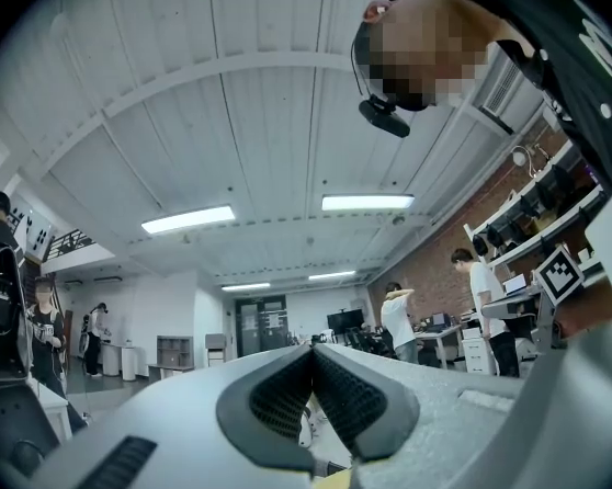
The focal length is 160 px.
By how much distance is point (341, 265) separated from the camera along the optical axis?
458.2cm

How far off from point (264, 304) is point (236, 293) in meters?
1.019

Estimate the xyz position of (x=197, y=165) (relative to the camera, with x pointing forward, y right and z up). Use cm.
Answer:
(159.4, -118.8, 89.7)

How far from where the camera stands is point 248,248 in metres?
3.253

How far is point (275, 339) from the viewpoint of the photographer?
465.8 cm

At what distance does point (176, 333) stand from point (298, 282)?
11.223 feet

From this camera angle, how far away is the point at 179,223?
66.42 inches

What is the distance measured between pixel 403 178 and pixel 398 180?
2.77 inches

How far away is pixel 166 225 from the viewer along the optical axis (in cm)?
166.0

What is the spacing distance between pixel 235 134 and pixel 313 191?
1.162 meters

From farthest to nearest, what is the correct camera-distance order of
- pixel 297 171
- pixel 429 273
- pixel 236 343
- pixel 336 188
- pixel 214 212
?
pixel 236 343 → pixel 429 273 → pixel 336 188 → pixel 297 171 → pixel 214 212

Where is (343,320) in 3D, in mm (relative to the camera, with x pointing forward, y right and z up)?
(4950, 1225, -2472)

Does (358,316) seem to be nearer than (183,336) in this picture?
No

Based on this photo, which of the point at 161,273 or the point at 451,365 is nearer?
the point at 451,365

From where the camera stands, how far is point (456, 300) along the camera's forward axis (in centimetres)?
228.5

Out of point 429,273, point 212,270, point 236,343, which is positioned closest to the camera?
point 429,273

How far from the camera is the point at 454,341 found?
2150 millimetres

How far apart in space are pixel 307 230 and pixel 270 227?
590 mm

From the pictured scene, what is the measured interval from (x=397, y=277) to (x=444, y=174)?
2931 millimetres

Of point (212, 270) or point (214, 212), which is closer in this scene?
point (214, 212)

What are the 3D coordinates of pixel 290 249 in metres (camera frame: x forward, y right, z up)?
(3.519, -0.339, -0.104)

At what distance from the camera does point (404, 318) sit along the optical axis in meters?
1.675

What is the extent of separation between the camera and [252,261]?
3801 mm
